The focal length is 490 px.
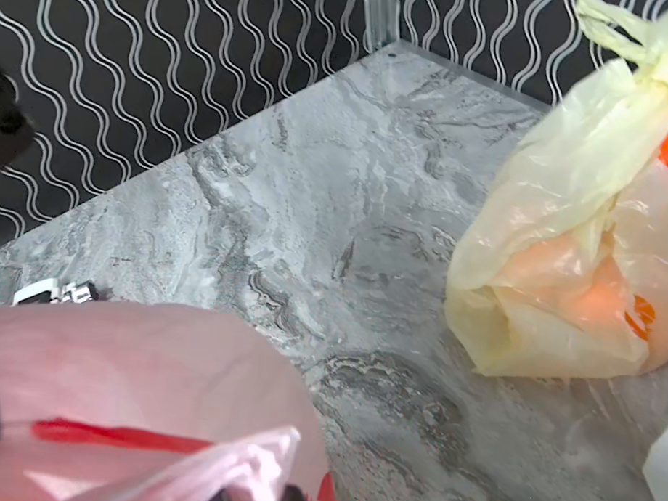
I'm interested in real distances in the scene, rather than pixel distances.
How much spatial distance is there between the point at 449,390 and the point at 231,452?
31.8cm

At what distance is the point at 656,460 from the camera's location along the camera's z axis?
28.7 cm

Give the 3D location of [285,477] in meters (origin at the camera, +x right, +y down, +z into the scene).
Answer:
(-0.010, 0.039, 0.091)

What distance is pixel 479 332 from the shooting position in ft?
1.246

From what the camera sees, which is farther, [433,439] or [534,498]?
[433,439]

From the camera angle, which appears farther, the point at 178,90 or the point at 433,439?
the point at 178,90

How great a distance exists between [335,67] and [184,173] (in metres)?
0.339

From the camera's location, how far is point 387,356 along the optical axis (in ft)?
1.338

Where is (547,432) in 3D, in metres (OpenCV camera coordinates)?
(0.141, 0.115, 0.363)

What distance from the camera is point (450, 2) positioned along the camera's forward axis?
0.689 meters

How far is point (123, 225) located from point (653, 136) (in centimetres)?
49.7

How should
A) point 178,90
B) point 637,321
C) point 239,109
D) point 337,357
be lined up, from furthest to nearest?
1. point 239,109
2. point 178,90
3. point 337,357
4. point 637,321

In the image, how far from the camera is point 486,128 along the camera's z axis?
590 millimetres

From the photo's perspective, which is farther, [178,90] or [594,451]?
[178,90]

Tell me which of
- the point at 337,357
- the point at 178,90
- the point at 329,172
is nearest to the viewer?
the point at 337,357

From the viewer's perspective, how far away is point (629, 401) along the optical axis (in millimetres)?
375

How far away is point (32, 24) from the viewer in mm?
509

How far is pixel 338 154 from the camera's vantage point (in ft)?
1.944

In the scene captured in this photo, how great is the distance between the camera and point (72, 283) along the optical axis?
1.554 ft

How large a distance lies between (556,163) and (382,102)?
362 mm

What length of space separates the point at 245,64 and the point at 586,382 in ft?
1.841

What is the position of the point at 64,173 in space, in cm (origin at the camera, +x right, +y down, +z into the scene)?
(-37.3, -10.0, 61.9)

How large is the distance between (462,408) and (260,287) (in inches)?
7.91
